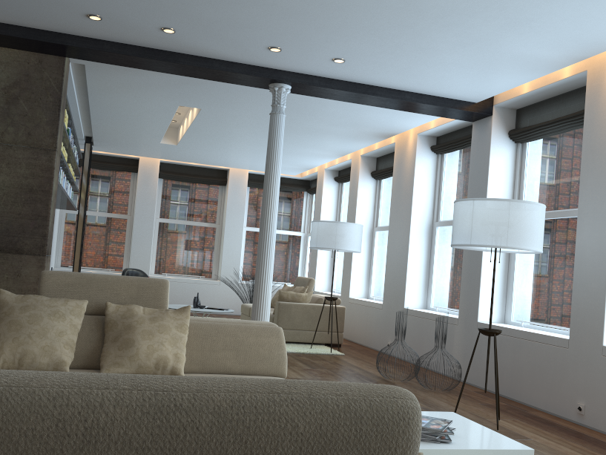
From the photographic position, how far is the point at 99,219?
43.1 ft

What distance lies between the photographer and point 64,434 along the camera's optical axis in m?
0.71

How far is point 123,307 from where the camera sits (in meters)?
4.00

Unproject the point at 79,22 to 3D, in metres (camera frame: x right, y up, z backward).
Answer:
(-1.89, 1.73, -5.58)

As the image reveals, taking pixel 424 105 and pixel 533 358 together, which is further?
pixel 424 105

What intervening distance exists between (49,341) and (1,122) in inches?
127

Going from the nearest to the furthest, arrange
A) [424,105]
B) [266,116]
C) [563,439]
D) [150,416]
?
[150,416] → [563,439] → [424,105] → [266,116]

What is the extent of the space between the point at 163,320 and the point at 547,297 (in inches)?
161

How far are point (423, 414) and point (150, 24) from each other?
3.76 metres

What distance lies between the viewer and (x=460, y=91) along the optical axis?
6.70m

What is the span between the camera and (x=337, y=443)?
31.3 inches

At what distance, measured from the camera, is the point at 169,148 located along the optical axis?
1168 cm

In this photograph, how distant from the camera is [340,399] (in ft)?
2.68

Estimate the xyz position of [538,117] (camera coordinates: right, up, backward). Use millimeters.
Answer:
(2415, 1123, -6798)

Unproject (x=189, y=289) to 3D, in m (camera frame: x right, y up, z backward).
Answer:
(-2.30, -1.25, -13.27)

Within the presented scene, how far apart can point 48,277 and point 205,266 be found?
9733mm

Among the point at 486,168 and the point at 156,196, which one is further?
the point at 156,196

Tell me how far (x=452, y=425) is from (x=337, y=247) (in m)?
4.53

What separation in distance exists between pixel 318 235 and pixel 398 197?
1.39 m

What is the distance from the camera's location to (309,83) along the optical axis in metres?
6.54

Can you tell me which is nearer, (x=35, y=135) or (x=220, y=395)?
(x=220, y=395)

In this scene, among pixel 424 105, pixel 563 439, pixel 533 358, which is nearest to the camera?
pixel 563 439

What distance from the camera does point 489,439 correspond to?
3.82 m
